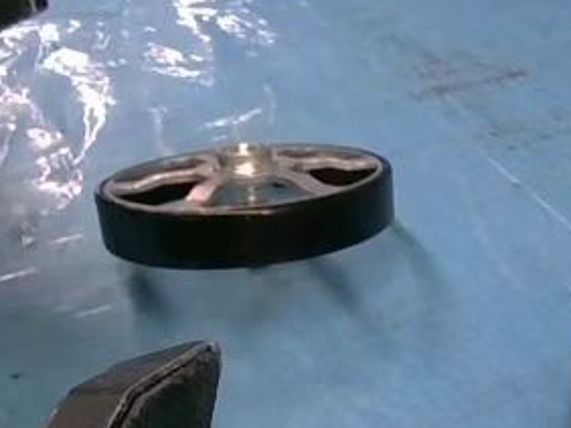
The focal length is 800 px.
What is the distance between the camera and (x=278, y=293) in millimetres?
244

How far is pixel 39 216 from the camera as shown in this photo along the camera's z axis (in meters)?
0.288

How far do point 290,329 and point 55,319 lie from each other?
68mm

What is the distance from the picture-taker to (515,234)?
265 mm

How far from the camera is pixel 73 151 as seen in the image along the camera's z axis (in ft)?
1.067

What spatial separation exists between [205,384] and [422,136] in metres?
0.243

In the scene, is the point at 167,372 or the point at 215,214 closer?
the point at 167,372

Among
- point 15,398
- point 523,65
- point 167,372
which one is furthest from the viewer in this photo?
point 523,65

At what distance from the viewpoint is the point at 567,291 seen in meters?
0.235

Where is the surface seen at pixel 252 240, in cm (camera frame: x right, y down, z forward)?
(-0.9, 0.7, 21.8)

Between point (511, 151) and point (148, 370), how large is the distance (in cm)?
25.2

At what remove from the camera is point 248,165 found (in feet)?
0.841

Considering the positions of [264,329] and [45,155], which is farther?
[45,155]

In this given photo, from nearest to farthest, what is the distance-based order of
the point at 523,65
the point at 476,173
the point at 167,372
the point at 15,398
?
the point at 167,372 < the point at 15,398 < the point at 476,173 < the point at 523,65

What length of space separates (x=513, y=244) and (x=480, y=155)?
63mm

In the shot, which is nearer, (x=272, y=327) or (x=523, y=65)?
(x=272, y=327)

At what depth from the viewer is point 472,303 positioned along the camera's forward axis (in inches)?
9.18

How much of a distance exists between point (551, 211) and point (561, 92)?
4.18 inches

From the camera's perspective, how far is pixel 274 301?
0.241 m

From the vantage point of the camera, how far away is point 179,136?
13.04 inches

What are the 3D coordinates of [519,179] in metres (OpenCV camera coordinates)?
(0.088, -0.013, 0.296)

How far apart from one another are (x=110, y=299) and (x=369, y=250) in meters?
0.082

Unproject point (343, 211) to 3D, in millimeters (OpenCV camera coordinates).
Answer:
(16, 0, 225)
